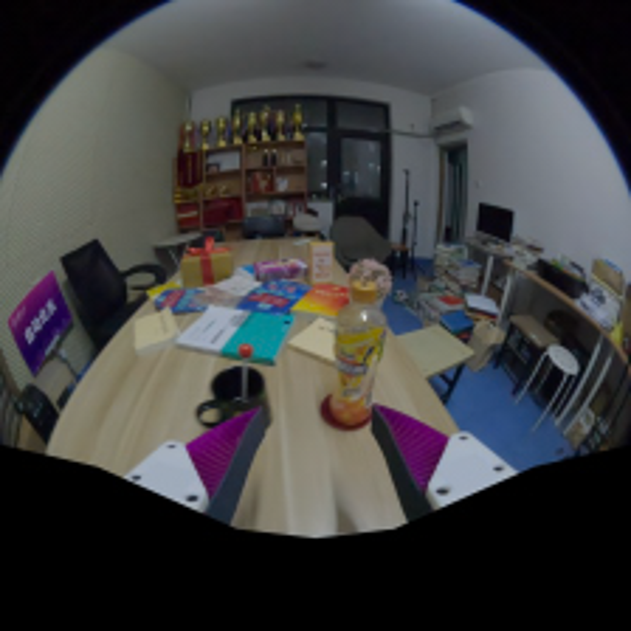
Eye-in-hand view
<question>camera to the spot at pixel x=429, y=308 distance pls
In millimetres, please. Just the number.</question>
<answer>1980</answer>
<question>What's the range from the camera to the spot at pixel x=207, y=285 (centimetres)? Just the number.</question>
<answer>87.3</answer>
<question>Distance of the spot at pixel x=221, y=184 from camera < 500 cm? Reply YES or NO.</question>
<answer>YES</answer>
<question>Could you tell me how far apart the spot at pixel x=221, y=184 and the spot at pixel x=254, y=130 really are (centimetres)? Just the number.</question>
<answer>88.9</answer>
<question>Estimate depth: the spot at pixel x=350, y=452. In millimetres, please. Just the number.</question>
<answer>315</answer>
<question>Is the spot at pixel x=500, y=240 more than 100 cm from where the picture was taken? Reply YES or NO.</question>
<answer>YES</answer>
